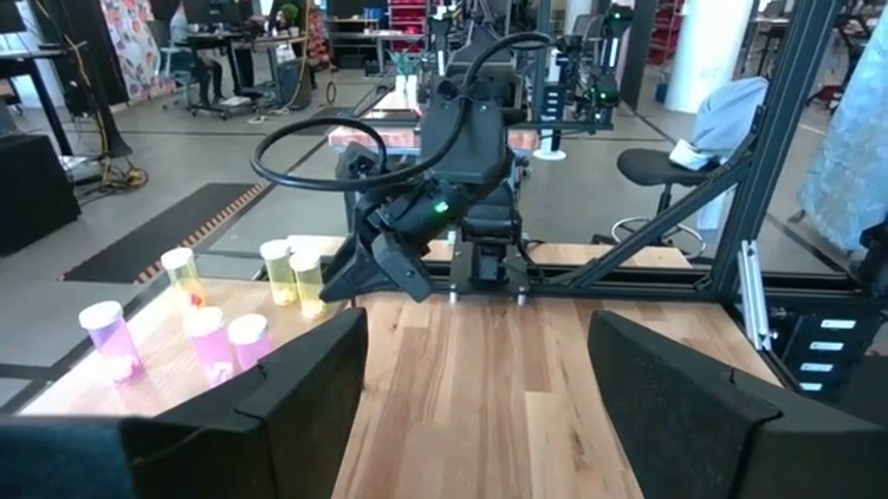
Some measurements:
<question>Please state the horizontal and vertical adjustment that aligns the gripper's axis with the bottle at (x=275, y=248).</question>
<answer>The in-plane displacement from the gripper axis to the bottle at (x=275, y=248) amounts to 17 cm to the left and 9 cm down.</answer>
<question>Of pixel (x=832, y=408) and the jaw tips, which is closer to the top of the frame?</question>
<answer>The jaw tips are closer to the top edge than pixel (x=832, y=408).</answer>
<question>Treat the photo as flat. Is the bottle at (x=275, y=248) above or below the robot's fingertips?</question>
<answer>In the photo, the bottle at (x=275, y=248) is above the robot's fingertips.</answer>
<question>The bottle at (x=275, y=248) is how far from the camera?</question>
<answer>The photo places the bottle at (x=275, y=248) at a depth of 43 cm.</answer>
